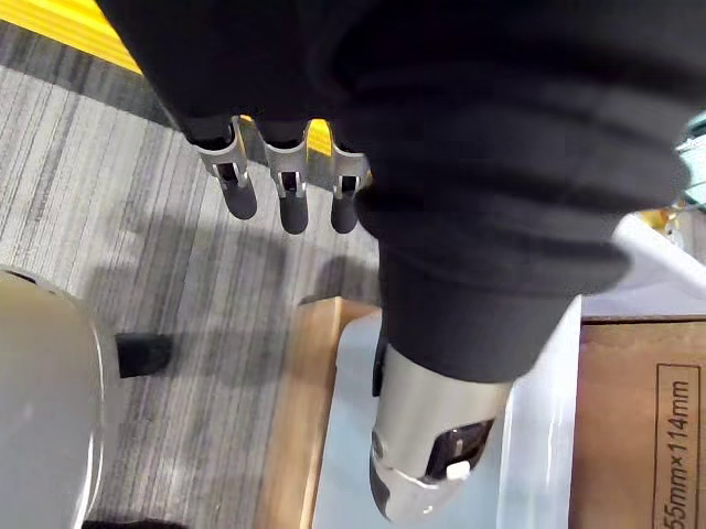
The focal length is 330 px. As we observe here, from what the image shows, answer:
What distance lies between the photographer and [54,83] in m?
0.482

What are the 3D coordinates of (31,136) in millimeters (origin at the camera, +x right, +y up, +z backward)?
(-462, 196, -464)

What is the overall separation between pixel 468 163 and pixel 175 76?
7.3 centimetres

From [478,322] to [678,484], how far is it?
19.7 centimetres

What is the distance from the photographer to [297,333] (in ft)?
1.934

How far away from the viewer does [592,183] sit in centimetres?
5.9

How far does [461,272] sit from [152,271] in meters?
0.551

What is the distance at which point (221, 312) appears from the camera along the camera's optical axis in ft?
1.773

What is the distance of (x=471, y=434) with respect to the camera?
10.1 centimetres

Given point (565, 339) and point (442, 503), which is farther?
point (565, 339)

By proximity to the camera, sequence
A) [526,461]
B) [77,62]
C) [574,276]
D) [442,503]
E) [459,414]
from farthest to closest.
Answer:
[77,62] → [526,461] → [442,503] → [459,414] → [574,276]

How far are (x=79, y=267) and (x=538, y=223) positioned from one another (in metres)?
0.591

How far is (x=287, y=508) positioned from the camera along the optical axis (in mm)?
472

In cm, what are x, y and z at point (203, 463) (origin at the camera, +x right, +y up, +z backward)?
(-23.7, -28.0, -50.3)

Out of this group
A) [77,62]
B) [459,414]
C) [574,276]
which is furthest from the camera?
[77,62]

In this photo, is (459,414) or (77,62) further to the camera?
(77,62)

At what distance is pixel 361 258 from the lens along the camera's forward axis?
66.2 cm

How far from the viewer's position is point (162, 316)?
50.6 centimetres

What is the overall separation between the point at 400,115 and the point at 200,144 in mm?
101

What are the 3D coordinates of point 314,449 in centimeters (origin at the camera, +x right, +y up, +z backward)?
(-6.2, -22.7, -44.2)

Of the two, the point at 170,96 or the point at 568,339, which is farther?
the point at 568,339

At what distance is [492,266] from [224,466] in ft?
1.918

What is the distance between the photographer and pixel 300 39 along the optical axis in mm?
65
